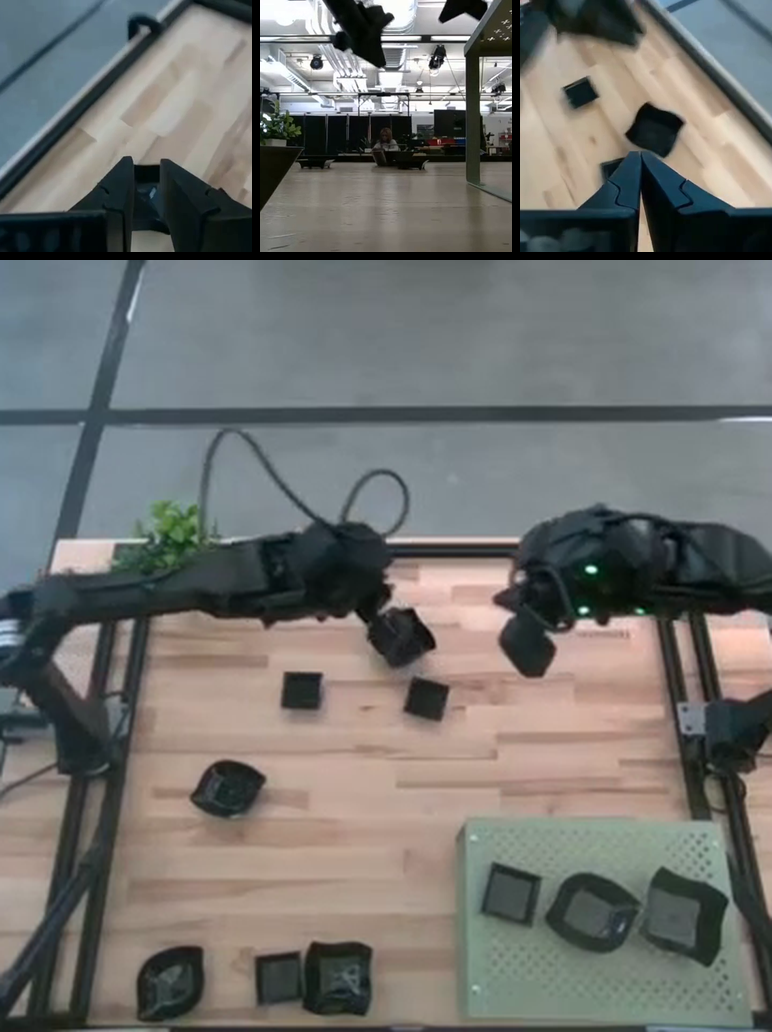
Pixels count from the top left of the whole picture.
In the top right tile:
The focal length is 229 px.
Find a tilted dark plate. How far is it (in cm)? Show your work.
Position in the image: (654, 129)
Opposite edges: (634, 120), (676, 139)
Apparent size = sqrt((676 - 634)**2 + (139 - 120)**2) = 46 px
Real size ~ 8.7 cm
Depth = focal length * real size / apparent size = 229 * 8.7 / 46 = 43.3 cm
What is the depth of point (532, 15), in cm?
16.4
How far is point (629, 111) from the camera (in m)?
0.47
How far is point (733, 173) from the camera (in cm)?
40.2
